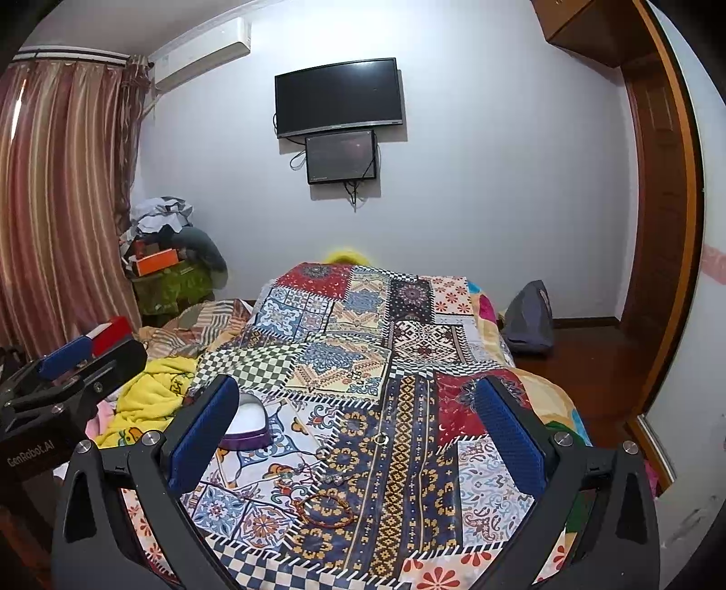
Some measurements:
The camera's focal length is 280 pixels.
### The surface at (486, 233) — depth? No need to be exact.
1.48 m from the camera.

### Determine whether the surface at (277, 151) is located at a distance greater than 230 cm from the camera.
no

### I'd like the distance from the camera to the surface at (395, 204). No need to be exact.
It's about 1.51 m away.

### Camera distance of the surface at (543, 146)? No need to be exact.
About 1.20 m from the camera.

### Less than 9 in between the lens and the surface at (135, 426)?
no

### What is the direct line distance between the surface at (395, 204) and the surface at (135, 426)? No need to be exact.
They're about 1.54 m apart.

